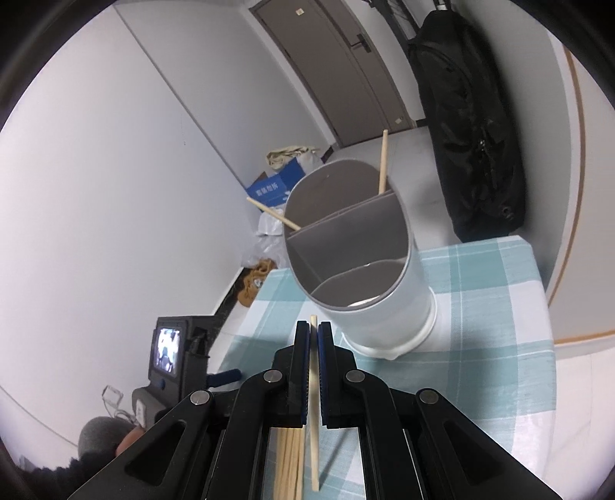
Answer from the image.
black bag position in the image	(469, 127)
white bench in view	no
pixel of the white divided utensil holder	(384, 304)
